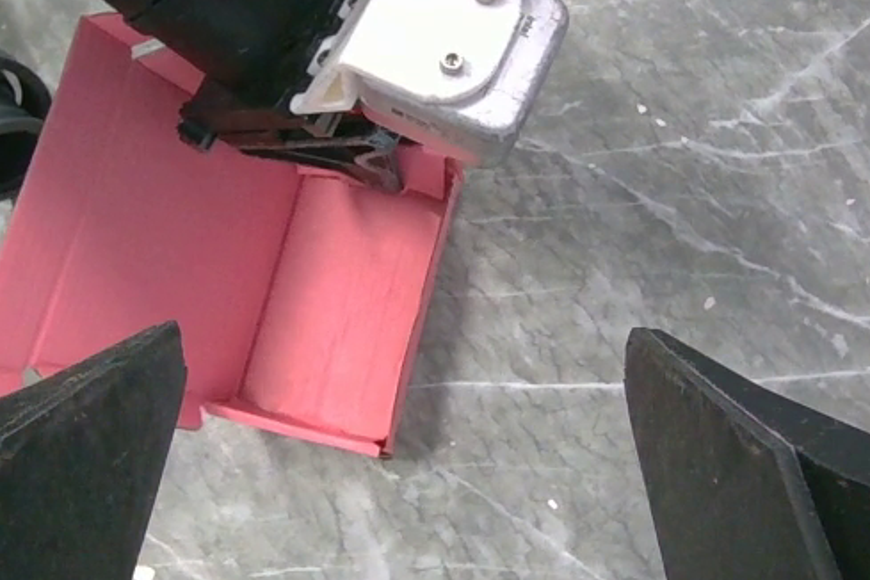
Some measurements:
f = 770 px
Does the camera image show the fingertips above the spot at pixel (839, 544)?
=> Yes.
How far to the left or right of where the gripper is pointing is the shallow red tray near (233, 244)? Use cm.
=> Left by 8.1 centimetres.
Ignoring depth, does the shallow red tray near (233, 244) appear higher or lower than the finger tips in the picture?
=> Higher.
